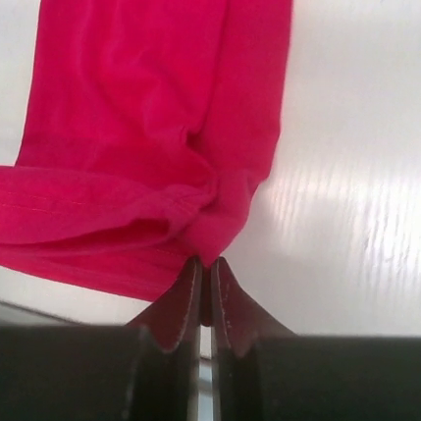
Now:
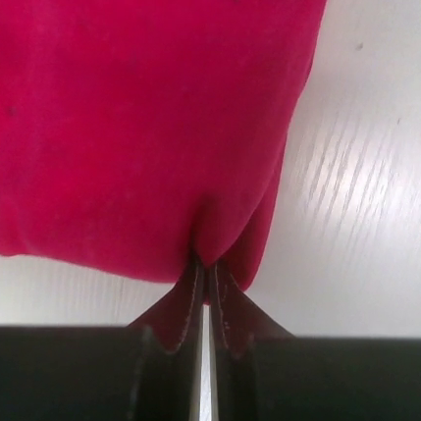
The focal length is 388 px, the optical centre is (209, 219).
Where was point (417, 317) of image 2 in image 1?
[414, 160]
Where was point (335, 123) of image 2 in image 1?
[323, 20]
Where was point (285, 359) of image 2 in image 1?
on the gripper
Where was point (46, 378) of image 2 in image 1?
on the gripper
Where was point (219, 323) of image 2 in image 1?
on the gripper
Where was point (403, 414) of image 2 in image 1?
on the gripper
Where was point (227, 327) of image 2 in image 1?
on the gripper
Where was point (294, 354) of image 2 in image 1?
on the gripper
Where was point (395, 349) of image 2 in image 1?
on the gripper
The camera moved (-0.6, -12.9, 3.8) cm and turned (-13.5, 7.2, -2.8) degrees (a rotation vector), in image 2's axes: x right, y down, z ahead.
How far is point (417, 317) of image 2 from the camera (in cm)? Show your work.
Match in image 1: (414, 160)
Lens distortion: small
With the camera's turn undone = (414, 160) rotated by (13.5, -7.2, 2.8) degrees = (370, 77)
Shift in y = 77 - 317 = -240 px
Pixels from centre = 77 - 219 = -142 px
Depth = (focal length * move down - pixels from centre * move ahead) / shift = (388 * (-12.9) - (-142) * 3.8) / (-240) = (-5005.2 - (-539.6)) / (-240) = -4465.6 / (-240) = 18.6 cm
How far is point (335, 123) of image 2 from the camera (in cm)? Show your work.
Match in image 1: (323, 20)
Lens distortion: small
With the camera's turn undone = (323, 20) rotated by (13.5, -7.2, 2.8) degrees = (299, -98)
Shift in y = -98 - 123 = -221 px
Pixels from centre = -98 - 219 = -317 px
Depth = (focal length * move down - pixels from centre * move ahead) / shift = (388 * (-12.9) - (-317) * 3.8) / (-221) = (-5005.2 - (-1204.6)) / (-221) = -3800.6 / (-221) = 17.2 cm
